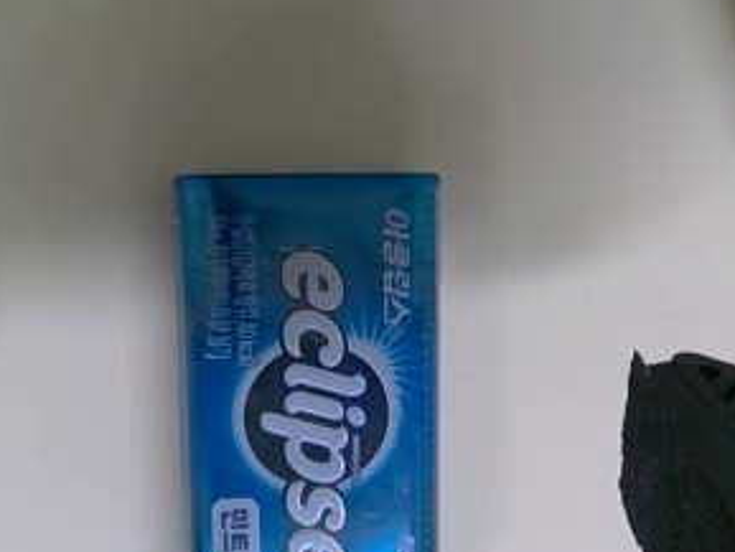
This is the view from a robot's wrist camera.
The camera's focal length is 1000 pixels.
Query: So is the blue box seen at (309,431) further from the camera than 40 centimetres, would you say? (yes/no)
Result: no
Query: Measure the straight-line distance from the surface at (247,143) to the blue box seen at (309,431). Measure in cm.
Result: 4.9 centimetres
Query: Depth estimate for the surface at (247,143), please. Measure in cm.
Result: 16.8 centimetres
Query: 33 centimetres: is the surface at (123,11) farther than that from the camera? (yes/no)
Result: no
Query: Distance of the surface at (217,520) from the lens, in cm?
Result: 15.4 centimetres
